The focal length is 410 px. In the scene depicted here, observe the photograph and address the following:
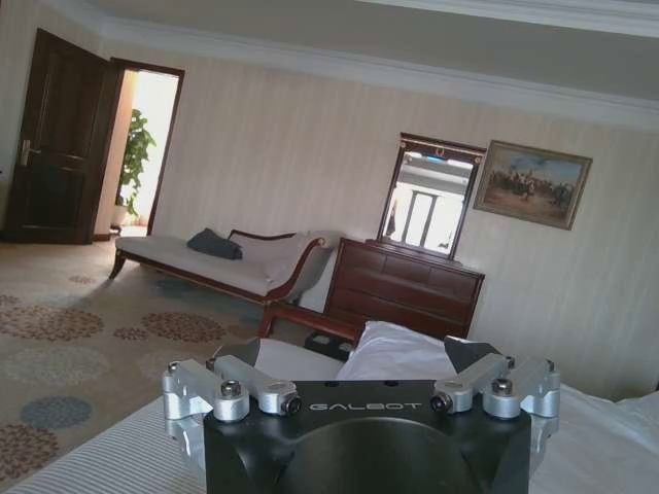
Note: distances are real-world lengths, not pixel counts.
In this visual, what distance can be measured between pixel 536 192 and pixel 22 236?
184.25 inches

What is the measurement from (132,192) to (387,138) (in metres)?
3.485

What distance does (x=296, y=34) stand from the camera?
11.339ft

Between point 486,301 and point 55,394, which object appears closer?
point 55,394

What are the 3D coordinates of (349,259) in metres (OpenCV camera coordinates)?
(0.138, 0.055, 3.307)

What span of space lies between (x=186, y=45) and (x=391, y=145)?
2301 mm

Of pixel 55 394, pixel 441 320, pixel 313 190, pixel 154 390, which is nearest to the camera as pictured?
pixel 55 394

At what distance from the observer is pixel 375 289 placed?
3267 millimetres

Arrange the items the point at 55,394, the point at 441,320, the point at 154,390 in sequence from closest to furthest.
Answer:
the point at 55,394, the point at 154,390, the point at 441,320

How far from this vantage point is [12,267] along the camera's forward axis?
3.139m

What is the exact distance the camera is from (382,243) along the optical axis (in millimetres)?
3613

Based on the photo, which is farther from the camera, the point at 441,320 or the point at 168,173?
the point at 168,173

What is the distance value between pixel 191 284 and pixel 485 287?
2.697m

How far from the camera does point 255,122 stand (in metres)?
3.928

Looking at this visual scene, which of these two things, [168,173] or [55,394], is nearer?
[55,394]

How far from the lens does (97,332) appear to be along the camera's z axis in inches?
95.08

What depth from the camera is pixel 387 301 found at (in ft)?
10.653

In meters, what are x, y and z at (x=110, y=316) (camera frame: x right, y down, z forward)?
(-1.485, 0.424, 2.704)

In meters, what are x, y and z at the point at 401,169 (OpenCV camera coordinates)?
(0.605, -0.741, 3.597)

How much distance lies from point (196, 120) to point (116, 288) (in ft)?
6.022

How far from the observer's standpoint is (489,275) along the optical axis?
3.484 meters

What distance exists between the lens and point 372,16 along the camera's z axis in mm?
2846

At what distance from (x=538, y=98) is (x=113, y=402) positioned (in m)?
3.646
